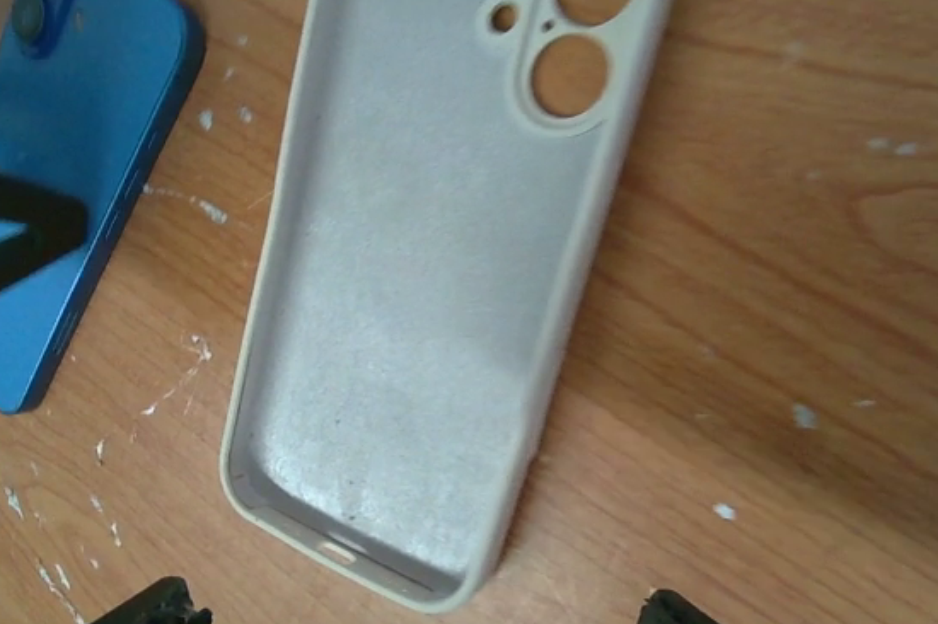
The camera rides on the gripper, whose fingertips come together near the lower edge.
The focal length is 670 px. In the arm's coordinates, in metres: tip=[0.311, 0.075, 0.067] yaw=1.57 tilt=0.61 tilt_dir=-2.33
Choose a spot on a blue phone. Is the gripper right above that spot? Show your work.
Blue phone: at (94, 70)
Where the gripper would land: (541, 512)
Gap right in the image ≈ -0.126 m
Gap up in the image ≈ 0.114 m
Image right, in the arm's axes = (cos(yaw), sin(yaw)) = (cos(1.57), sin(1.57)) = (0.001, 1.000)
Image up, in the arm's axes = (-sin(yaw), cos(yaw)) = (-1.000, 0.001)
Move = gap right × image right + gap up × image up = -0.126 × (0.001, 1.000) + 0.114 × (-1.000, 0.001) = (-0.114, -0.126) m
Target = tip + move = (0.311, 0.075) + (-0.114, -0.126) = (0.197, -0.051) m
Distance to move = √((-0.114)² + (-0.126)²) = 0.170 m
Lined up (within 0.02 m)? 0.170 ≥ 0.02, so no
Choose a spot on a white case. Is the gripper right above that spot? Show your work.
White case: at (439, 208)
Where the gripper would land: (541, 512)
Gap right in the image ≈ -0.022 m
Gap up in the image ≈ 0.067 m
Image right, in the arm's axes = (cos(yaw), sin(yaw)) = (cos(1.57), sin(1.57)) = (0.001, 1.000)
Image up, in the arm's axes = (-sin(yaw), cos(yaw)) = (-1.000, 0.001)
Move = gap right × image right + gap up × image up = -0.022 × (0.001, 1.000) + 0.067 × (-1.000, 0.001) = (-0.067, -0.022) m
Target = tip + move = (0.311, 0.075) + (-0.067, -0.022) = (0.244, 0.053) m
Distance to move = √((-0.067)² + (-0.022)²) = 0.071 m
Lined up (within 0.02 m)? 0.071 ≥ 0.02, so no
